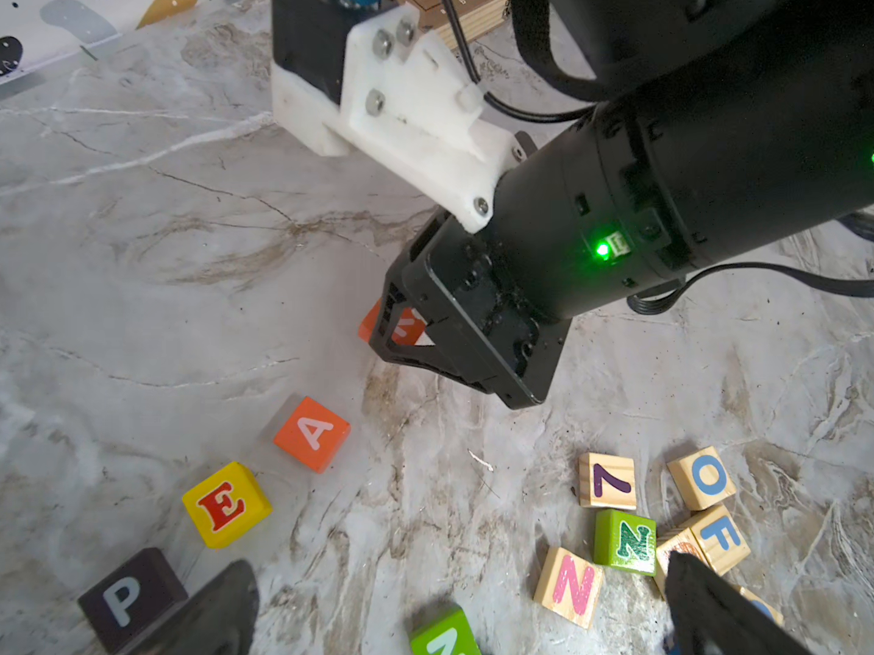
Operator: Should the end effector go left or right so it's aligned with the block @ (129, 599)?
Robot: left
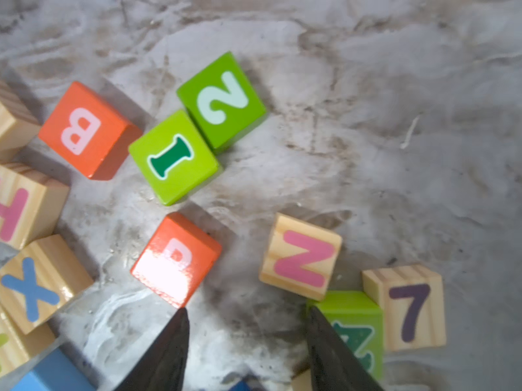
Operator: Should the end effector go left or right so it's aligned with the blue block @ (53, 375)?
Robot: left
